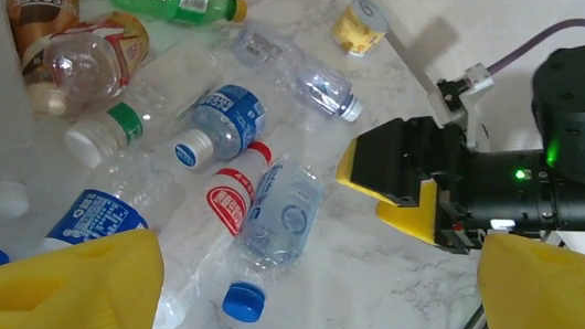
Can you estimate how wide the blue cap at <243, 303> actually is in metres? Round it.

0.03 m.

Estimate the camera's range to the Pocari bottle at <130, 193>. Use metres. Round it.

0.33 m.

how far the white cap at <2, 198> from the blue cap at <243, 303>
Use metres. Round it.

0.19 m.

